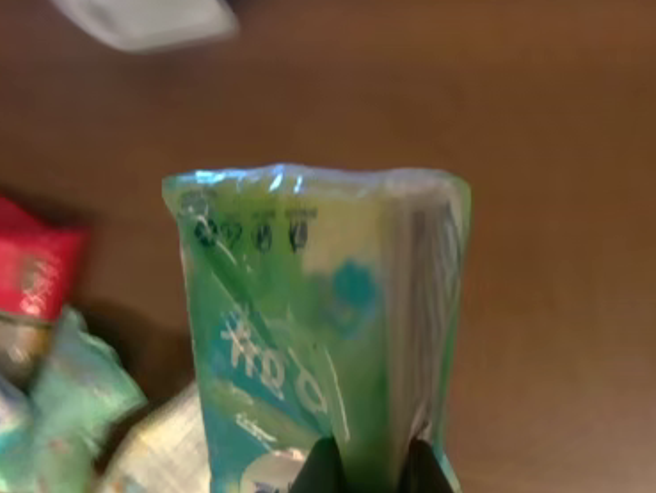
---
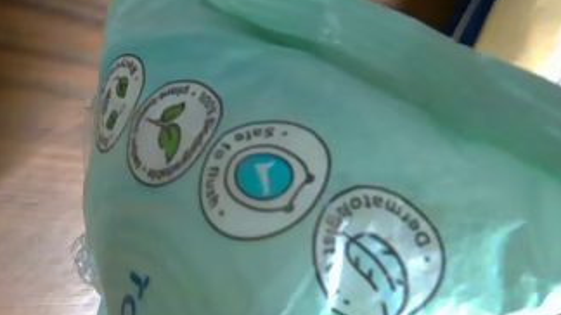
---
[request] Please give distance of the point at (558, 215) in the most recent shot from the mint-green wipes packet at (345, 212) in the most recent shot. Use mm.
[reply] 29
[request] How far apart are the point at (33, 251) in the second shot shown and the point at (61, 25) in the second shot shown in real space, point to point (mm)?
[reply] 61
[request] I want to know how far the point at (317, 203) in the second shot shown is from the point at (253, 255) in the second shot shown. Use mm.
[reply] 10
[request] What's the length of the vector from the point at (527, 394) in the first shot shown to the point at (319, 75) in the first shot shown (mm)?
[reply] 233
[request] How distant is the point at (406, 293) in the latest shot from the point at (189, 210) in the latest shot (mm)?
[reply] 29
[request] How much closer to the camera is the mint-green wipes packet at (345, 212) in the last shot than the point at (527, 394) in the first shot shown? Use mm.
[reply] 257
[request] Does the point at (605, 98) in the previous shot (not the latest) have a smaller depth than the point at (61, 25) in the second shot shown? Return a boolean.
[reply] false
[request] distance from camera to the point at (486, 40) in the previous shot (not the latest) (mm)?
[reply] 343
